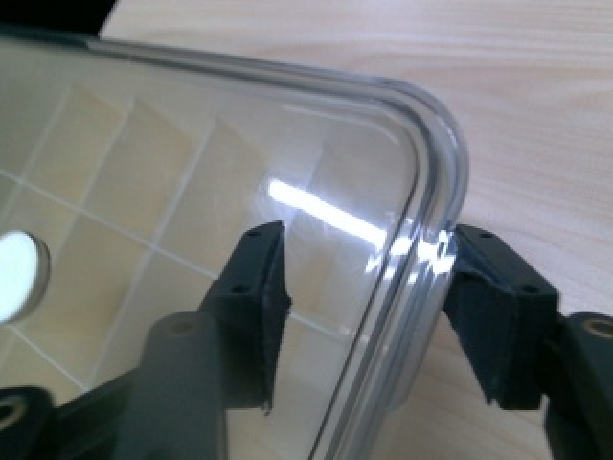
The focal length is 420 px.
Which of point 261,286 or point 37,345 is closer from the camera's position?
point 261,286

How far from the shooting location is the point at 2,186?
25.1 cm

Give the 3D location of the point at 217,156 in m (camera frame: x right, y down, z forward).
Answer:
(-0.041, -0.035, 0.197)

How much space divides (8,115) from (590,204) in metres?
0.309

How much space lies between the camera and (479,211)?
6.97 inches

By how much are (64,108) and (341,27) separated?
16.6 cm

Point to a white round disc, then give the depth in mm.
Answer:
[8,278], 163 mm

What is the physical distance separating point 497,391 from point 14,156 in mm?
280

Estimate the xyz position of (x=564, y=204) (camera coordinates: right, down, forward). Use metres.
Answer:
(0.105, -0.011, 0.163)

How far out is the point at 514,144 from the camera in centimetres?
17.8

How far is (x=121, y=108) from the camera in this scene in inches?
9.12

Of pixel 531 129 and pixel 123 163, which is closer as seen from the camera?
pixel 531 129

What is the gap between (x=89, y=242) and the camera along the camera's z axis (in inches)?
8.45

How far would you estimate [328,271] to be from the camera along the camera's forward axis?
0.193 metres

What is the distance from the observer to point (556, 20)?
0.608 ft

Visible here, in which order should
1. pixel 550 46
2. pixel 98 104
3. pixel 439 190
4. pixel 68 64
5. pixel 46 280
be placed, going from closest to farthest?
pixel 439 190 → pixel 46 280 → pixel 550 46 → pixel 68 64 → pixel 98 104

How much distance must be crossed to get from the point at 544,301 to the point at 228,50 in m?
0.255

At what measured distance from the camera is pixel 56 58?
21.3 centimetres
